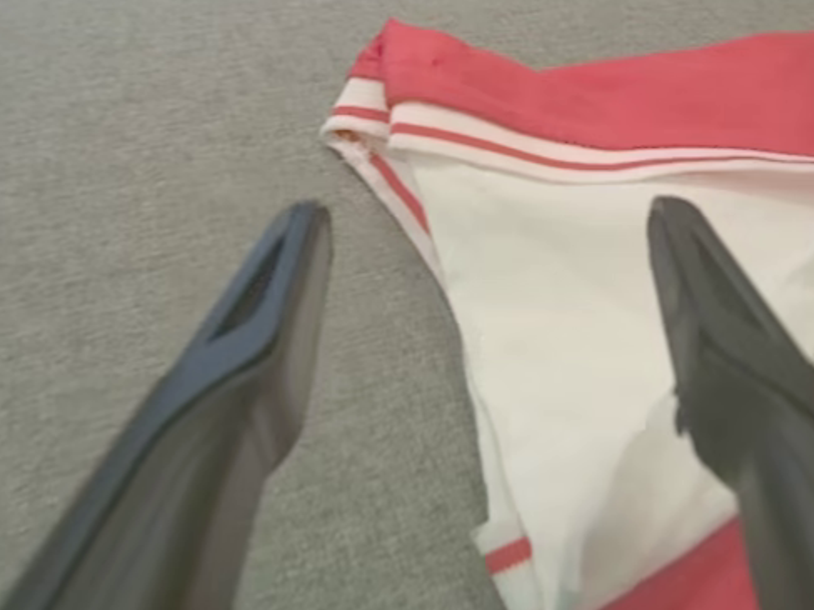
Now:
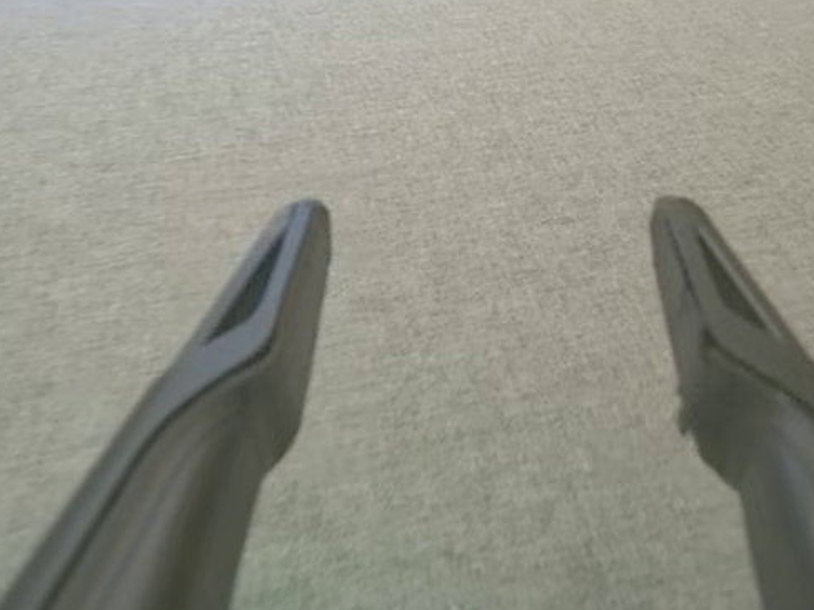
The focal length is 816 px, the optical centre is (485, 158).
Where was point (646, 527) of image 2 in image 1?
hidden
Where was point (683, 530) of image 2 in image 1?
hidden
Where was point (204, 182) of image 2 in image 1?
[339, 156]
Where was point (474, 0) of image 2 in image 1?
out of view
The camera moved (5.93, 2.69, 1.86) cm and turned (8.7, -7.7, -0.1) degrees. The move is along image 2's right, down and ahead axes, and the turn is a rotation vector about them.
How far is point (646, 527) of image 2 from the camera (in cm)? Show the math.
Same point in image 1: hidden, so can't triangulate
Depth ≈ 13.3 cm
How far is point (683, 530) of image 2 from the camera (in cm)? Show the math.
Same point in image 1: hidden, so can't triangulate
Depth ≈ 13.3 cm
